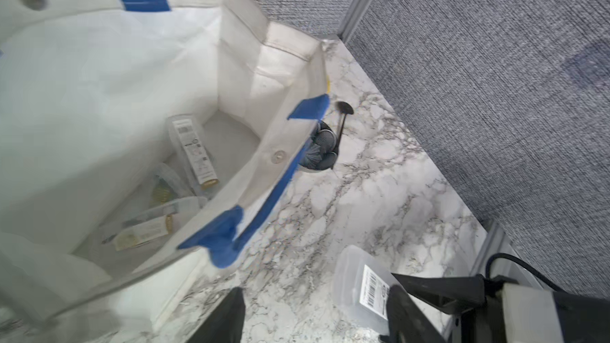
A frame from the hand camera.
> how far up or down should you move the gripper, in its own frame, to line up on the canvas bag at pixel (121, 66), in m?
In the end effector's frame, the vertical correction needed to align with the canvas bag at pixel (121, 66) is 0.069 m up.
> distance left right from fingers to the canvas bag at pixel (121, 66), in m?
Roughly 0.202 m left for the canvas bag at pixel (121, 66).
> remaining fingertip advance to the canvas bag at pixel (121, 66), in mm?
198 mm in the pointing direction.
